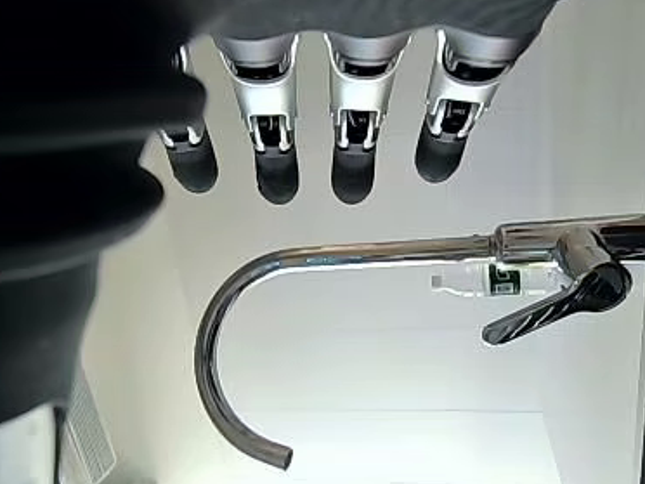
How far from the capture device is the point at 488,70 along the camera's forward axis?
126 mm

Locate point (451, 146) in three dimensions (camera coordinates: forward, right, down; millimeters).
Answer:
(177, 41, -30)

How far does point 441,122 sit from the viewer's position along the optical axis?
0.167 meters

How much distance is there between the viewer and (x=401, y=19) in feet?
0.281

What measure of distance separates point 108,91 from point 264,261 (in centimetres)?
42.8

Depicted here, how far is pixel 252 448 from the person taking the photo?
46.1 centimetres

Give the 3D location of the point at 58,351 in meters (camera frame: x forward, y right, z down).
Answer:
(0.061, -0.030, 0.013)

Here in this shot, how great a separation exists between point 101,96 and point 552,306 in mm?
378

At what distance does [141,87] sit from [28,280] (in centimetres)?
2.3

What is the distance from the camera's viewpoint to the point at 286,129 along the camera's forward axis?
0.575 feet

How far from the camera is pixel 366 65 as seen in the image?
0.134 m

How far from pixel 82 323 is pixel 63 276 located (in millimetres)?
10

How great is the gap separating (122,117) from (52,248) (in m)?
0.015

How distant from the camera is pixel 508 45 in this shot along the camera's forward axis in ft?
0.331

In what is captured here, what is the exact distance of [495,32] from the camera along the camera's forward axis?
0.092 metres

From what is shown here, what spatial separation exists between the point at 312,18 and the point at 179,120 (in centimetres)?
3.0

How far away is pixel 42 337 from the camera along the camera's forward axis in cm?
5.8

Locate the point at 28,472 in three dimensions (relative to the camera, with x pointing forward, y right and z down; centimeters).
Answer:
(6.3, -3.5, 2.7)
